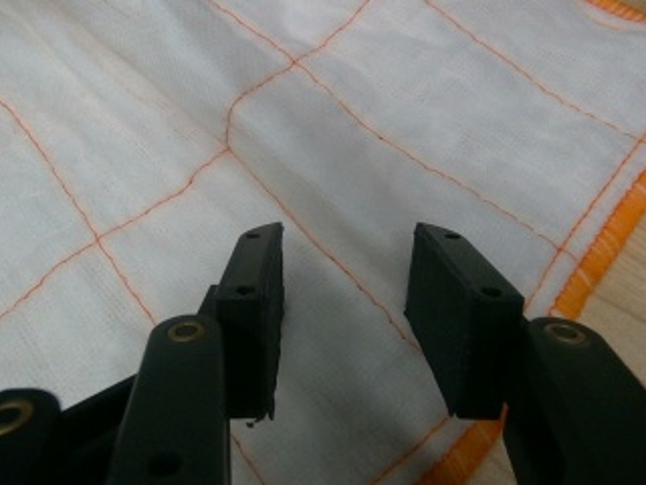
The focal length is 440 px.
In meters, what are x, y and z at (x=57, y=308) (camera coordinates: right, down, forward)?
(-0.070, 0.017, 0.112)

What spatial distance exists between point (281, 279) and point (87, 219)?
0.061 metres

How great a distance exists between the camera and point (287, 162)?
129 mm

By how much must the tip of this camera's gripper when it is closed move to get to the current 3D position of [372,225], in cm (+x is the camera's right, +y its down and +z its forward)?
(1.0, -1.3, 0.9)

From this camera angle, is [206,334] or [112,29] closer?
[206,334]

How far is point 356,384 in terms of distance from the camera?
106 millimetres

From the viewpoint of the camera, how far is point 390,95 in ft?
0.453

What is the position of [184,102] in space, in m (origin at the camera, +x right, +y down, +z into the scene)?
(-0.044, -0.045, 0.137)

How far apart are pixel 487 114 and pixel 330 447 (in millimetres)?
105

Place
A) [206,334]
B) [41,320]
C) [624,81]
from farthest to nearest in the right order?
1. [624,81]
2. [41,320]
3. [206,334]

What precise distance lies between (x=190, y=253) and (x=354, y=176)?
0.051 m

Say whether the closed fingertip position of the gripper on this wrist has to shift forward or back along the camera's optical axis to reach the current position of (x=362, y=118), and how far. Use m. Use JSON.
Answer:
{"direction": "forward", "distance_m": 0.022}

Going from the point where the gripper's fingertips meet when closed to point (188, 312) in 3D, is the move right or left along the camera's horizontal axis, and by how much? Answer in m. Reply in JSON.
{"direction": "left", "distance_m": 0.038}

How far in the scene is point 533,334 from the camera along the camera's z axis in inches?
2.66

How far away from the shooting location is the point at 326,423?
10.3 cm

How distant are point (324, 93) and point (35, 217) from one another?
94 millimetres

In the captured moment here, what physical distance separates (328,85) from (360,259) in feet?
0.194

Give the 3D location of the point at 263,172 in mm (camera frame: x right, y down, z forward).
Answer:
(-17, -20, 127)

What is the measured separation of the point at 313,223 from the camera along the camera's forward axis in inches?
4.79

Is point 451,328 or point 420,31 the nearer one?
point 451,328

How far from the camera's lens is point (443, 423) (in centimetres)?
10.3

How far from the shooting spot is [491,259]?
0.118 meters

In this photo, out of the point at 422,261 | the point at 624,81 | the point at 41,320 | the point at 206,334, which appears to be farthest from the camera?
the point at 624,81

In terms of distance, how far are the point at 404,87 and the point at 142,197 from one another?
0.087 metres

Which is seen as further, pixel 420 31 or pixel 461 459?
pixel 420 31

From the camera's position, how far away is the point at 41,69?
0.142 meters

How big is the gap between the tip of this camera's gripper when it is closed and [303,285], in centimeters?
1.0
